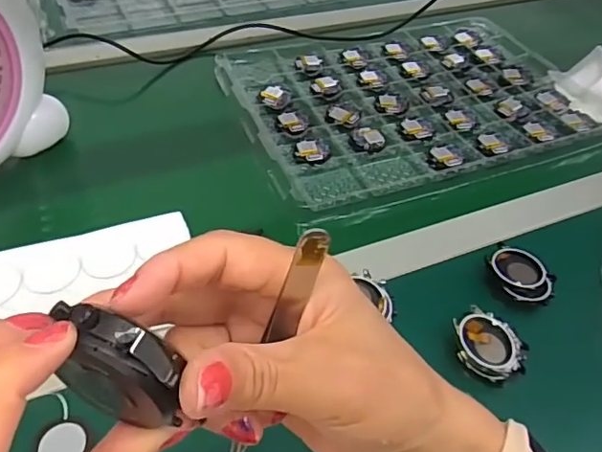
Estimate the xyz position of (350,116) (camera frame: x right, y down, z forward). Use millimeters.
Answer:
(60, -133, 645)

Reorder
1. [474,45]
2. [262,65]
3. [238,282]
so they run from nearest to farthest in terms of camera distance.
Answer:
[238,282]
[262,65]
[474,45]

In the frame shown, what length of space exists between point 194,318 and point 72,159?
0.482 metres

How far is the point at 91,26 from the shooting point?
0.735 meters

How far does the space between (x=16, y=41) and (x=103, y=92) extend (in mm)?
184

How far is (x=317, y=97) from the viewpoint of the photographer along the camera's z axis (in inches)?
26.35

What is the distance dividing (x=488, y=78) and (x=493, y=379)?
0.453 metres

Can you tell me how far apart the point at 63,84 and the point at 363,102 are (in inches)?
14.71

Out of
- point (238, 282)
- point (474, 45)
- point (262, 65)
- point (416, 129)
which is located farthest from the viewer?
point (474, 45)

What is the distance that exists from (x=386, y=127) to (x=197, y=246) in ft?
1.631

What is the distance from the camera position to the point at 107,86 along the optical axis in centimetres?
67.9

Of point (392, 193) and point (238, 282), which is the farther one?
point (392, 193)

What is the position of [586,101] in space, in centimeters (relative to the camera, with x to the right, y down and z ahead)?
(37.3, -16.4, 69.4)

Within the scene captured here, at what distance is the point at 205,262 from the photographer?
17.2 centimetres

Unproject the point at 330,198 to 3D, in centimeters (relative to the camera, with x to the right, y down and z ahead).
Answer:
(3.0, -2.8, 54.8)

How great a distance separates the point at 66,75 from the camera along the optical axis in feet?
2.206

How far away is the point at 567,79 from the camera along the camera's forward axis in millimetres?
720

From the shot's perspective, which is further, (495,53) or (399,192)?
(495,53)

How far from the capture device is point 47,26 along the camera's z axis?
74.1 cm

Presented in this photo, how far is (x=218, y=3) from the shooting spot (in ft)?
2.675

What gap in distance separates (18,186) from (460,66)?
0.577m

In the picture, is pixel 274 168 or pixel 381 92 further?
pixel 381 92

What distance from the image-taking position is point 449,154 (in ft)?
1.977
